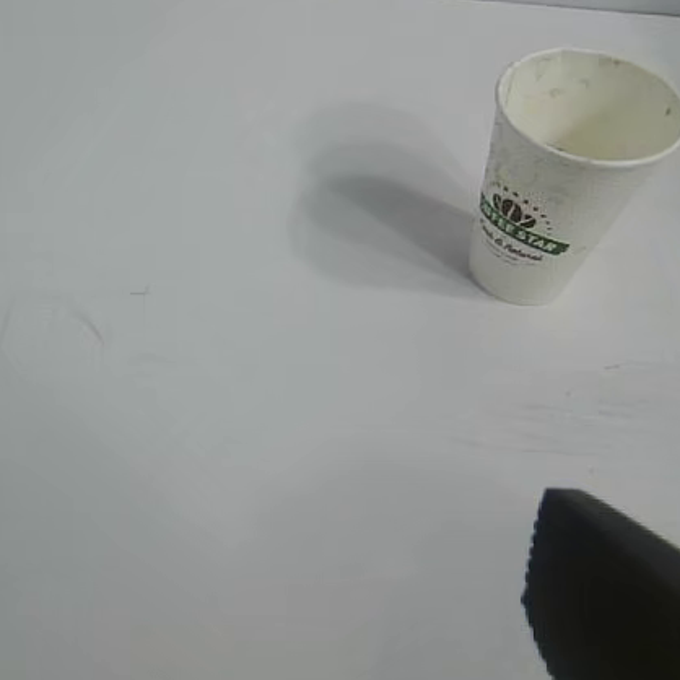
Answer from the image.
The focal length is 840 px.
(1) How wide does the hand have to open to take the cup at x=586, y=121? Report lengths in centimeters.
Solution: 7.8 cm
